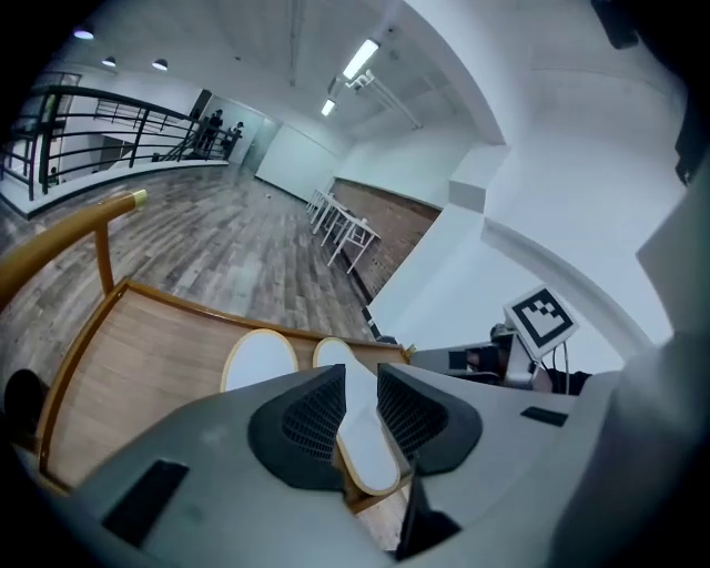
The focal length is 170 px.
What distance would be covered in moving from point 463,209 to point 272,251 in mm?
2022

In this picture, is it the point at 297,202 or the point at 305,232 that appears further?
the point at 297,202

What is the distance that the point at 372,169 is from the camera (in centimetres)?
311.1

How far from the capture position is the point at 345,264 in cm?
288.3

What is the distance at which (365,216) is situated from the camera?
2.961 m

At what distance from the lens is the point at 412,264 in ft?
5.169

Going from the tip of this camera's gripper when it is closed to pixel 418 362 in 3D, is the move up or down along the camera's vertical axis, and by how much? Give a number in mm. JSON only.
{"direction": "down", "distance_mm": 43}

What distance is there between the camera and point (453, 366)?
158 millimetres

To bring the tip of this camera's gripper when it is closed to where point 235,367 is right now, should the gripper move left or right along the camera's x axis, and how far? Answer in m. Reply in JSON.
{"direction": "left", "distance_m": 0.173}

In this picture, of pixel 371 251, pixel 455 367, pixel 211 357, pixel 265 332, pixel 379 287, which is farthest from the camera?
pixel 371 251

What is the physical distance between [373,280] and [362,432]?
6.874 ft

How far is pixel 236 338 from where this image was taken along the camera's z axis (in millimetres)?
226

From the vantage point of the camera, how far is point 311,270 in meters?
2.026

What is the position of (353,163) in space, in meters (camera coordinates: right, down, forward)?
(-0.167, -3.411, 4.181)

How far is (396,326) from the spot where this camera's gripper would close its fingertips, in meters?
1.539

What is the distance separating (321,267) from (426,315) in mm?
1452

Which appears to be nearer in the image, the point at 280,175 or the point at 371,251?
the point at 371,251

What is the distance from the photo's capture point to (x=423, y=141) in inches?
81.37

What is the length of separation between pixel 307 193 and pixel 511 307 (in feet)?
20.259

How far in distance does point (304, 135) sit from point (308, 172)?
3.878 feet

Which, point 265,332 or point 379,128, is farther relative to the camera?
point 379,128

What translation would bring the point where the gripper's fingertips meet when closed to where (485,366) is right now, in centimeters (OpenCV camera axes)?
(12.3, 3.3, 3.0)

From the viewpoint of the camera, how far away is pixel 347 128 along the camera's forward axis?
166.47 inches

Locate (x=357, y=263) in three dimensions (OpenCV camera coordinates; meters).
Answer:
(-0.023, -0.326, 2.690)

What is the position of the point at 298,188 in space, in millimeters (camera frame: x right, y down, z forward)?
(-1996, -3178, 4971)

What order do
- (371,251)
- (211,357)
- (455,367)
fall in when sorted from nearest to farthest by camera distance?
(455,367) < (211,357) < (371,251)

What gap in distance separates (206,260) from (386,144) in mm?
3838
